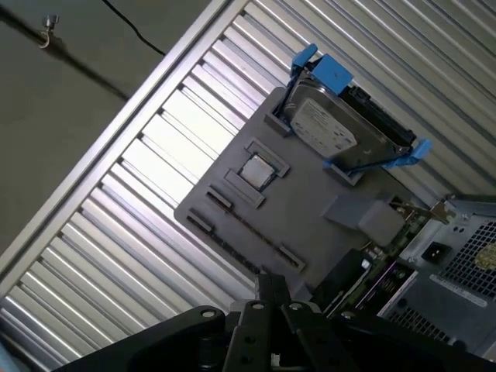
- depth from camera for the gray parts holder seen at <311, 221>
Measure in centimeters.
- 37.0 centimeters
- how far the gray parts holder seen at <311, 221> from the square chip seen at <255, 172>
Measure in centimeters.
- 9.0 centimeters
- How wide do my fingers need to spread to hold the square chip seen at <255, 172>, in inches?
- 1.3 inches
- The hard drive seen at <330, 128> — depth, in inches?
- 10.8 inches
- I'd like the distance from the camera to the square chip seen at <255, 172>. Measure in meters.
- 0.361 meters
